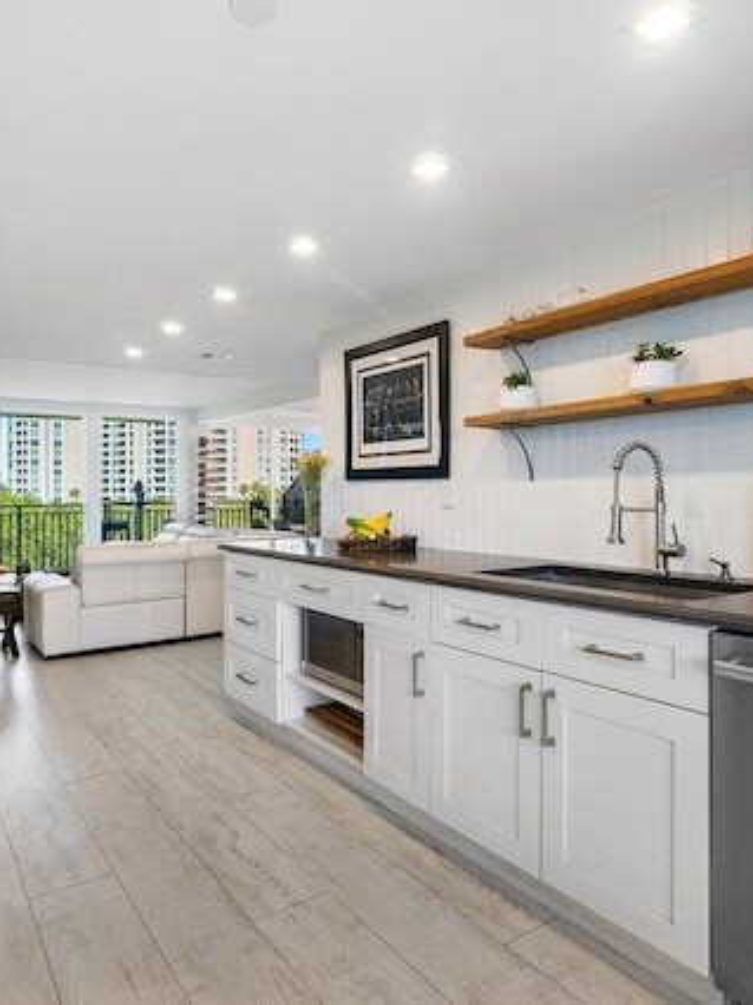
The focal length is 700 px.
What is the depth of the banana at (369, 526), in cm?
366.4
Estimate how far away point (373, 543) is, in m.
3.506
